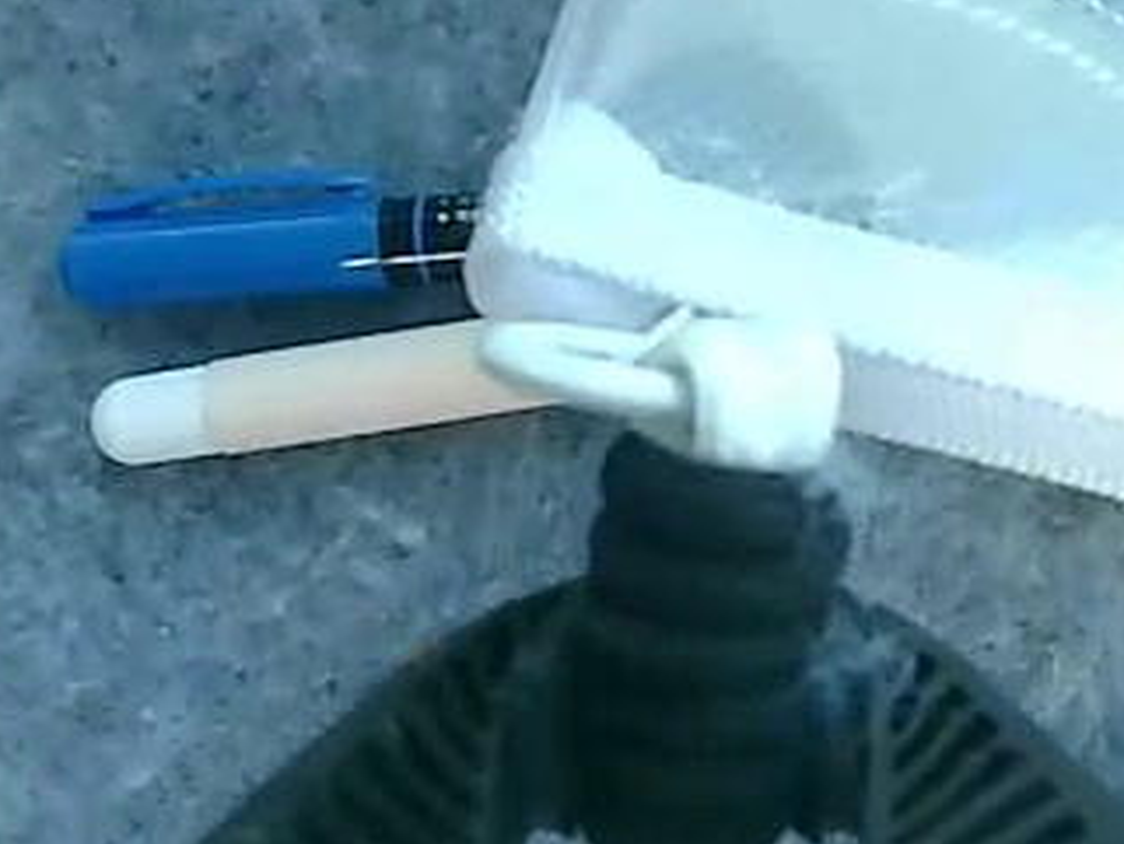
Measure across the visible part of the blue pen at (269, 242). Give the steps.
Actual size ≈ 1.6 cm
Opposite edges: (264, 172), (273, 298)
Apparent size = sqrt((273 - 264)^2 + (298 - 172)^2) = 126 px
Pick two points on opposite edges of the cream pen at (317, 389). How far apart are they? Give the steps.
Actual size ≈ 1.2 cm
Opposite edges: (310, 344), (325, 437)
Apparent size = sqrt((325 - 310)^2 + (437 - 344)^2) = 94 px
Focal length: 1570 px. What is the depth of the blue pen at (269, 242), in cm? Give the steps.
Distance = focal length * actual size / apparent size = 1570 * 1.6 / 126 = 19.9 cm
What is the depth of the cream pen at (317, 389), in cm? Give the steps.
Distance = focal length * actual size / apparent size = 1570 * 1.2 / 94 = 20.0 cm
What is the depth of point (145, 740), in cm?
19.9
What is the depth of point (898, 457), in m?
0.20
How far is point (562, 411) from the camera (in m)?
0.20
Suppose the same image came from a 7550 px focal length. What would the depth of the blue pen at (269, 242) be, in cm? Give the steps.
Distance = focal length * actual size / apparent size = 7550 * 1.6 / 126 = 95.9 cm
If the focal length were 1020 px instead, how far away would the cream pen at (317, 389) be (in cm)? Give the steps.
Distance = focal length * actual size / apparent size = 1020 * 1.2 / 94 = 13.0 cm
